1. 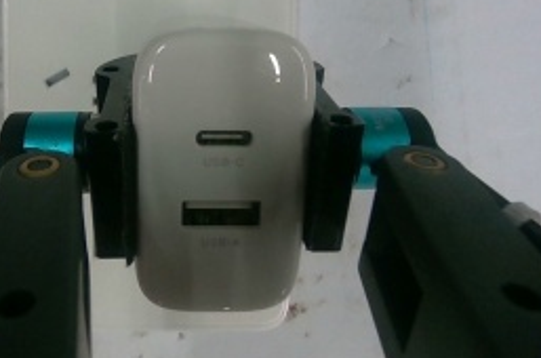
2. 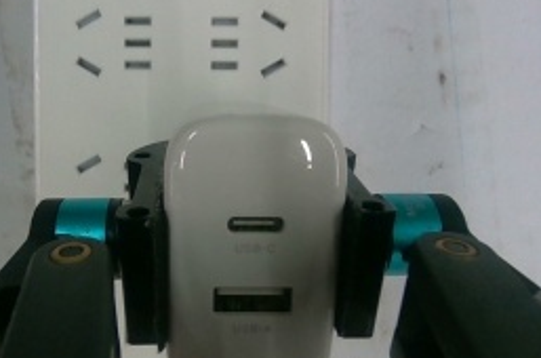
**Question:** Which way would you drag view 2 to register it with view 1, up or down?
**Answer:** up

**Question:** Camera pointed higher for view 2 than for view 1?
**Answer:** yes

